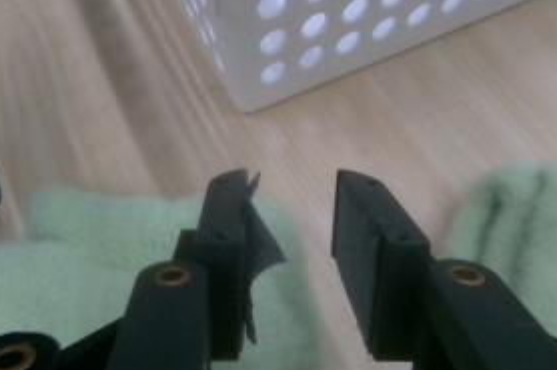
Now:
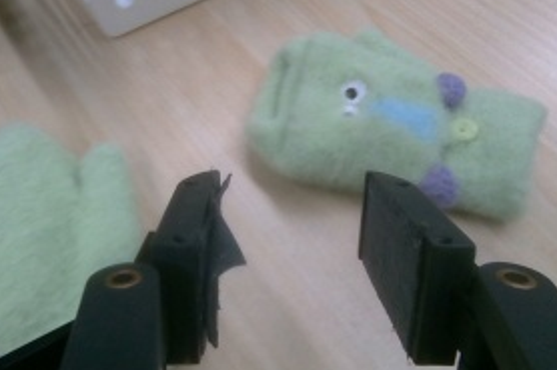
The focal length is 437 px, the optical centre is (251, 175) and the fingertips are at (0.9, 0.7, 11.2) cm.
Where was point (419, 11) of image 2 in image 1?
out of view
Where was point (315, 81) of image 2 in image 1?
[553, 246]
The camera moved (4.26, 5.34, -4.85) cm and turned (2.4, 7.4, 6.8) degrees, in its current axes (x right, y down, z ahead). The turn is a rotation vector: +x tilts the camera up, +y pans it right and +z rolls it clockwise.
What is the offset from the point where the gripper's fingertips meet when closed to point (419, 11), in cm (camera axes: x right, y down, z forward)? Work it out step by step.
Same point in image 1: out of view, so can't triangulate
Depth by eye ≈ 22.9 cm
Right of the camera = (x - centre x) · depth / focal length = (419 - 251) · 22.9 / 437 = 8.8 cm
Down from the camera = (y - centre y) · depth / focal length = (11 - 175) · 22.9 / 437 = -8.6 cm
From the fingertips = (right, down, depth) - fingertips = (8.8, -8.6, 22.9) - (0.9, 0.7, 11.2) = (7.9, -9.3, 11.7) cm
Between the fingers? no
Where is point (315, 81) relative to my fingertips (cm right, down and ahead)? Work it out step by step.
Same point in image 1: (553, 246)
Lens distortion: small
With the camera's turn undone = (553, 246) rotated by (-2.4, -7.4, -6.8) degrees = (484, 228)
Disparity in x = 484 - 315 = 169 px
Pixels from centre = 484 - 251 = 233 px
Depth = (focal length · move right - pixels from centre · move ahead) / disparity = (437 · 4.26 - 233 · (-4.85)) / 169 = (1861.62 - (-1130.05)) / 169 = 2991.67 / 169 = 17.7 cm
Right of the camera = (x - centre x) · depth / focal length = (315 - 251) · 17.7 / 437 = 2.6 cm
Down from the camera = (y - centre y) · depth / focal length = (81 - 175) · 17.7 / 437 = -3.8 cm
From the fingertips = (right, down, depth) - fingertips = (2.6, -3.8, 17.7) - (0.9, 0.7, 11.2) = (1.7, -4.5, 6.5) cm
Between the fingers? no
